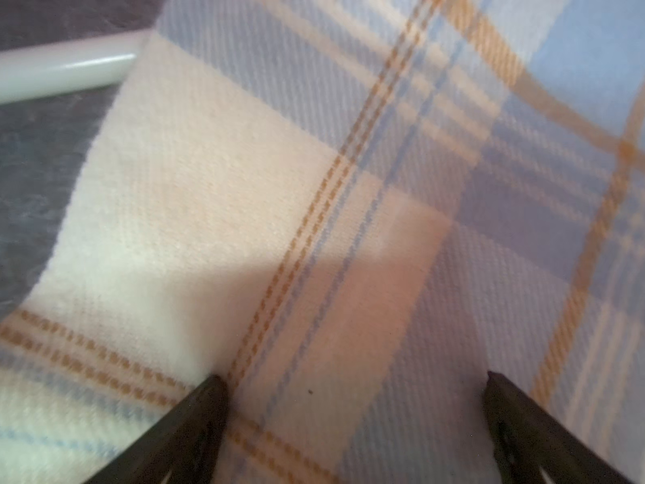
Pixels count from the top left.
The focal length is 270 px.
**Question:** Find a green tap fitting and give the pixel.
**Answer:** not found

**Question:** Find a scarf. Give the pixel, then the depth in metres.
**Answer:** 388,210, 0.099 metres

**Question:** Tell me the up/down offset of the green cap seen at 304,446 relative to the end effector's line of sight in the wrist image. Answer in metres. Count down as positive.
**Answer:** not in this picture

